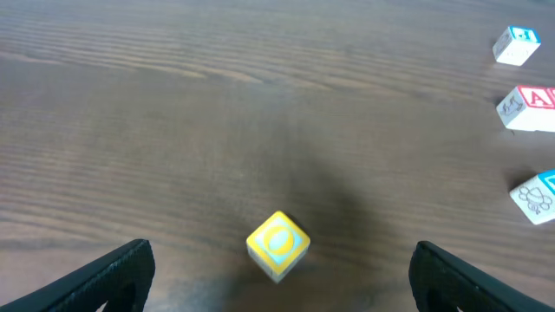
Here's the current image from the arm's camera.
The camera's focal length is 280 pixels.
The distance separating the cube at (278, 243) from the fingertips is eight centimetres.
